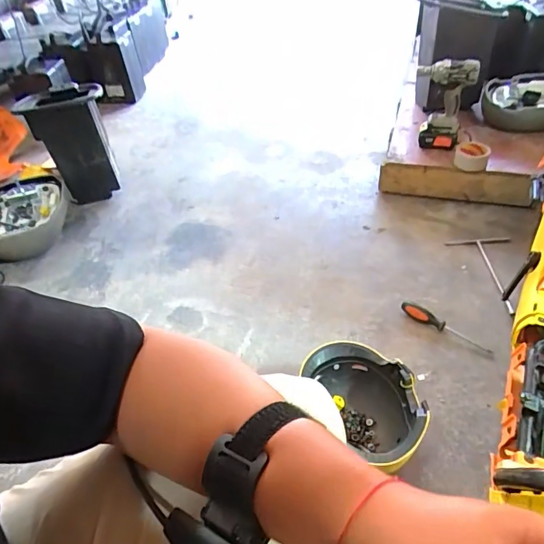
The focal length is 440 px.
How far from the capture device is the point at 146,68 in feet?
6.860

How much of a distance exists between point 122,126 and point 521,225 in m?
1.543

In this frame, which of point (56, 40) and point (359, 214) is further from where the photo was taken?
point (56, 40)

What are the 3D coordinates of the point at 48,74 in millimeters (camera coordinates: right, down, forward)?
(-820, -725, 1702)

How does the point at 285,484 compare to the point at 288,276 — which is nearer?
the point at 285,484

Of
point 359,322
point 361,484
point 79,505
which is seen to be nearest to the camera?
point 361,484

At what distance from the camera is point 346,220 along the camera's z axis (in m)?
1.357

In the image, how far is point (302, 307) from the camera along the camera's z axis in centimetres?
111.2

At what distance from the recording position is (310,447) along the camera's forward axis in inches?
9.50

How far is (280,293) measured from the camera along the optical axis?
3.729 feet

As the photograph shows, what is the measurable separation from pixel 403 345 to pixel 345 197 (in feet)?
1.919

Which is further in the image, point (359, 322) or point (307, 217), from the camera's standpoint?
point (307, 217)

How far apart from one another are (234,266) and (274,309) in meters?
0.176

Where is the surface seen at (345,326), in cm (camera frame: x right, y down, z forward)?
(18.0, 13.5, 106.3)

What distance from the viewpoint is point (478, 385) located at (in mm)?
936

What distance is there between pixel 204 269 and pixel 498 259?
0.814 m

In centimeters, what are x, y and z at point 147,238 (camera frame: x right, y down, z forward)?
(-37.1, -9.9, 134.2)

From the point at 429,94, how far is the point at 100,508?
1.431 meters

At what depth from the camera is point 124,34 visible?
1.902 meters

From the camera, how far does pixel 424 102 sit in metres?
1.484

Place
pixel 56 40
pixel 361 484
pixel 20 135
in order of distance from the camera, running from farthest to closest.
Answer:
pixel 56 40
pixel 20 135
pixel 361 484

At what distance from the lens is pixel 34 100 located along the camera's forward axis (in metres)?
1.412

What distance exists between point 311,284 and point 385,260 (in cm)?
22.3
